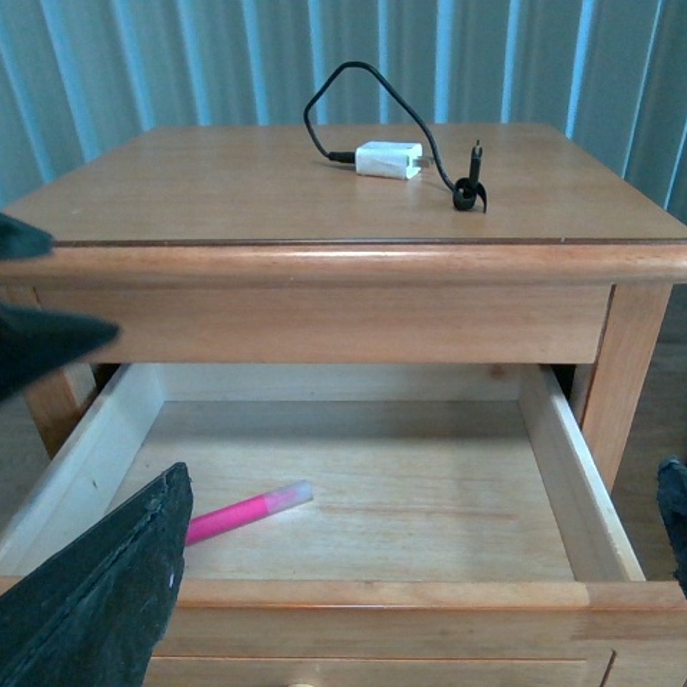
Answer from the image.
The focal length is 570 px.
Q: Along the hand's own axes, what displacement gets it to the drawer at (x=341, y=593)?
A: 0.8 inches to the left, 5.7 inches down, 3.3 inches forward
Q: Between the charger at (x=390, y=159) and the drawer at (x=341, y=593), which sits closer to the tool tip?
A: the drawer
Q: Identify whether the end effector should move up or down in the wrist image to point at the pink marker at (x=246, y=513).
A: down
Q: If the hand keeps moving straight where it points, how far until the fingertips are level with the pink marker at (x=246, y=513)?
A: 8.8 inches
